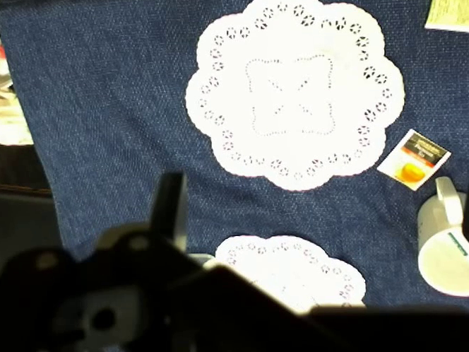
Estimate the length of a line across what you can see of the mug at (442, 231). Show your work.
Actual span: about 11.6 cm
Edges: (433, 195), (459, 296)
Span in pixels = sqrt((459 - 433)^2 + (296 - 195)^2) = 104 px
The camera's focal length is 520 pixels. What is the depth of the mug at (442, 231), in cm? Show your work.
Distance = focal length * actual span / span in pixels = 520 * 11.6 / 104 = 58.0 cm
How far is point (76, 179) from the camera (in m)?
0.71
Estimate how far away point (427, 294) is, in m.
0.70
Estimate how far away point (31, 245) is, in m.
1.13
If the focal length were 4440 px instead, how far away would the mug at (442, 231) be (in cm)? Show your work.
Distance = focal length * actual span / span in pixels = 4440 * 11.6 / 104 = 495.2 cm
